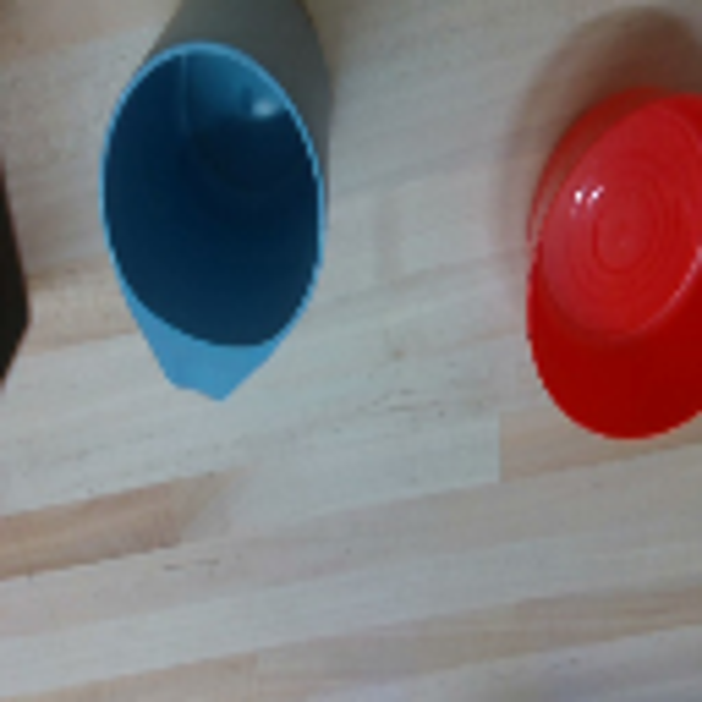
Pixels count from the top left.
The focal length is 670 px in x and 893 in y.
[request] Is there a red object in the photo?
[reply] Yes, there is.
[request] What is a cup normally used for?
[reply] A cup is normally used for holding drinks.
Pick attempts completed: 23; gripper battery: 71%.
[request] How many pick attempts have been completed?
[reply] 23 pick attempts
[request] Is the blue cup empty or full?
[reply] The blue cup looks empty.
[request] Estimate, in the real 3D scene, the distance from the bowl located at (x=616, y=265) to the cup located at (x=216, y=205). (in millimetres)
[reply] 200
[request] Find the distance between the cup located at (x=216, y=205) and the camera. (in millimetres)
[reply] 316
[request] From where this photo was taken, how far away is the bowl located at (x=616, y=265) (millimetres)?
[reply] 345
